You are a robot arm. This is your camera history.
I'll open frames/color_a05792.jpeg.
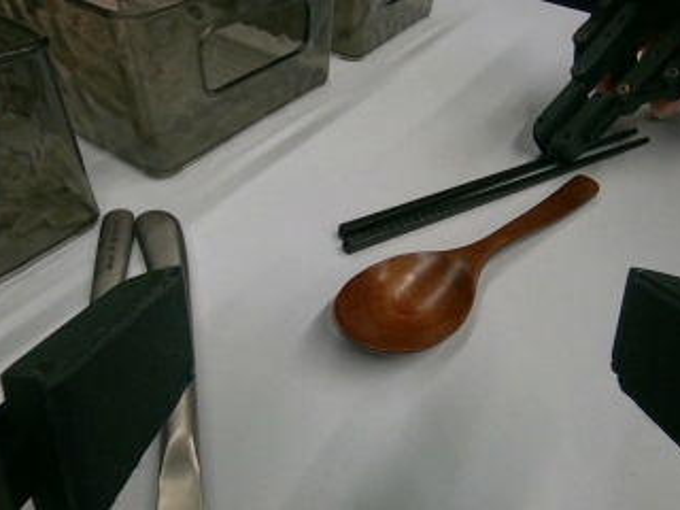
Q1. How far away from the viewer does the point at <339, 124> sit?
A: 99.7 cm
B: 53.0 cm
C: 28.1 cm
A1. C: 28.1 cm

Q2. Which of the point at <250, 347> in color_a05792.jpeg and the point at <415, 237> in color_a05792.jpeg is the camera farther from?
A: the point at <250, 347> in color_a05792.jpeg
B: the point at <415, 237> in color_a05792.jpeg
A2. B: the point at <415, 237> in color_a05792.jpeg

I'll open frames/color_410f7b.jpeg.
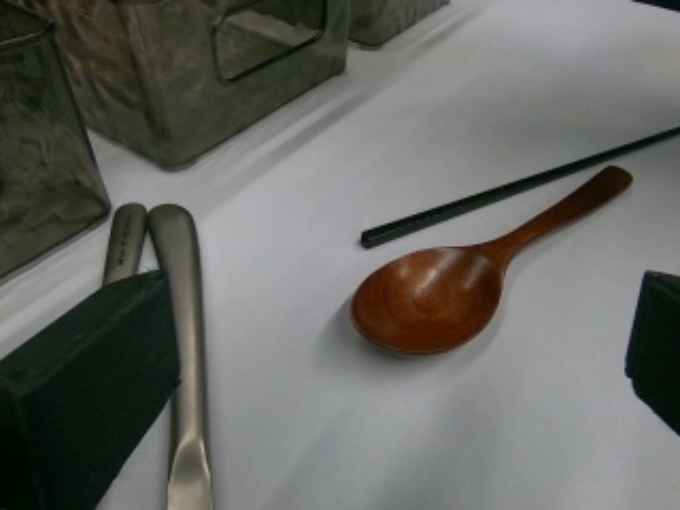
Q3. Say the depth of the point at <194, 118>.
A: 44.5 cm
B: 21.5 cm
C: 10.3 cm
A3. B: 21.5 cm

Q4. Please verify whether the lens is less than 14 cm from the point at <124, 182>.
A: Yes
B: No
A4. B: No

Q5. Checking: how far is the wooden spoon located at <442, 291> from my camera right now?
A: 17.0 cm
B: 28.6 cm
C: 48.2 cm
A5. A: 17.0 cm

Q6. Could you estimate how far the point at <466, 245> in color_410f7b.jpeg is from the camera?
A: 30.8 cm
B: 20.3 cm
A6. B: 20.3 cm

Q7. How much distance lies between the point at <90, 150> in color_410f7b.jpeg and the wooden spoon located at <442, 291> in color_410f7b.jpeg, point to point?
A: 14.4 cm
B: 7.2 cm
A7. A: 14.4 cm

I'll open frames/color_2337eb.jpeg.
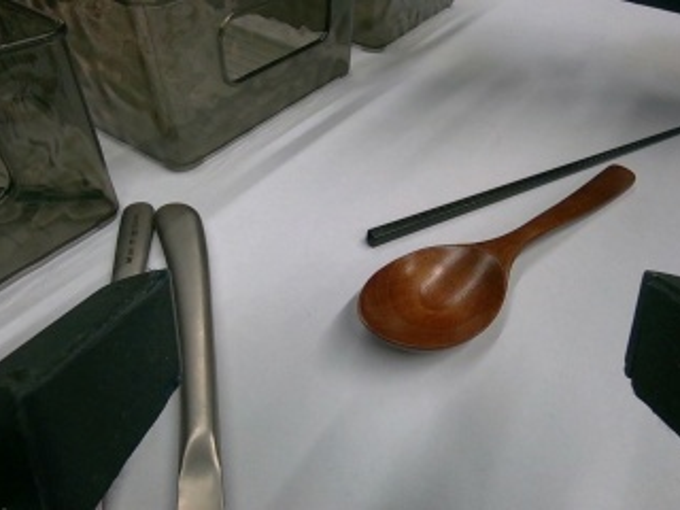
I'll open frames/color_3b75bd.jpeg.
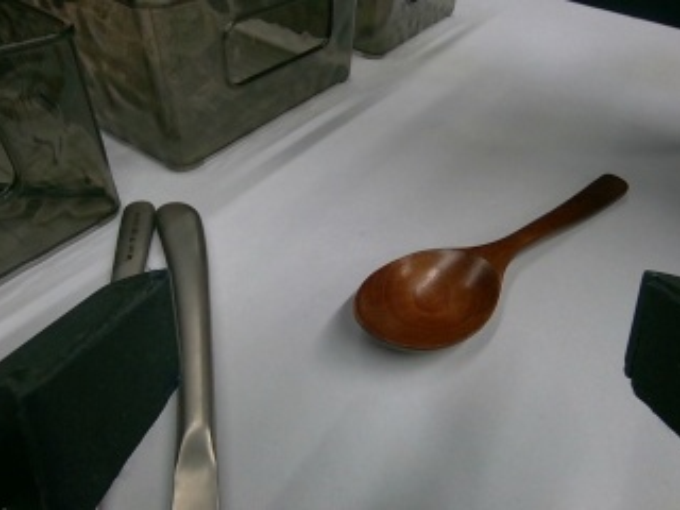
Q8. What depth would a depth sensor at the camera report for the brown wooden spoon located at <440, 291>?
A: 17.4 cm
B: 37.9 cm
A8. A: 17.4 cm

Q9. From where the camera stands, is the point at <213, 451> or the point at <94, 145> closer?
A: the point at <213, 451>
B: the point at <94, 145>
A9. A: the point at <213, 451>

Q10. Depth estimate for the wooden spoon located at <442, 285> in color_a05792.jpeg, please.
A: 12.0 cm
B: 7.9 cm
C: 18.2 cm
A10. C: 18.2 cm

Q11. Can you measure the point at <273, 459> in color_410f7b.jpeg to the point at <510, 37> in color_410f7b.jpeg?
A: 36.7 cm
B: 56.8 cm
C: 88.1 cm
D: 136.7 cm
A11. A: 36.7 cm

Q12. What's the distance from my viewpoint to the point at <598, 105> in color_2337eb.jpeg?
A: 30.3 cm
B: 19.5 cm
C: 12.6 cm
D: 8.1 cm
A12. A: 30.3 cm

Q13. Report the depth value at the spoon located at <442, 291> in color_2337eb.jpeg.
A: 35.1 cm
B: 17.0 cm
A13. B: 17.0 cm

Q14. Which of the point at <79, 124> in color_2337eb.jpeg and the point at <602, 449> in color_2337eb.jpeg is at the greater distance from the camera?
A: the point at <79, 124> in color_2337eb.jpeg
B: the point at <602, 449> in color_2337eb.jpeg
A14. A: the point at <79, 124> in color_2337eb.jpeg

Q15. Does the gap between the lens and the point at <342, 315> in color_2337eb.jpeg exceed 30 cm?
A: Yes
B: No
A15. B: No

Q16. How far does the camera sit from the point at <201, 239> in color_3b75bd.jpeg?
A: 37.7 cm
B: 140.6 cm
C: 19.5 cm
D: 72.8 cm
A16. C: 19.5 cm

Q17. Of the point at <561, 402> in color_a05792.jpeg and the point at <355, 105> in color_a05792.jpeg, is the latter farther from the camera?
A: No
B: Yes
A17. B: Yes

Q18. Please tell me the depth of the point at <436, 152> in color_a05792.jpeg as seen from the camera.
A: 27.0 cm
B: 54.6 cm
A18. A: 27.0 cm

